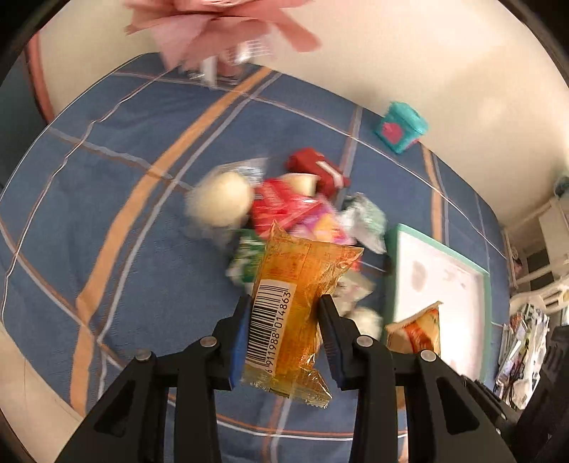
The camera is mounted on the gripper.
Question: What is the range offset of the surface at x=327, y=190 behind the surface at x=138, y=280? In m, please. Just the number.
Answer: 0.080

Question: Distance of the surface at x=428, y=133 relative to the surface at x=334, y=161? In m, please. Just the number.
Answer: 0.316

Question: Quick one: the surface at x=283, y=316 or the surface at x=428, y=133, which is farther out from the camera?
Answer: surface at x=428, y=133

Question: Can you tell how far the surface at x=146, y=259 is from the camera? In m, please. Just the number.
Answer: 0.214

Question: What distance separates the surface at x=280, y=94 from the camera? In m, please. Just the number.
Answer: 0.379

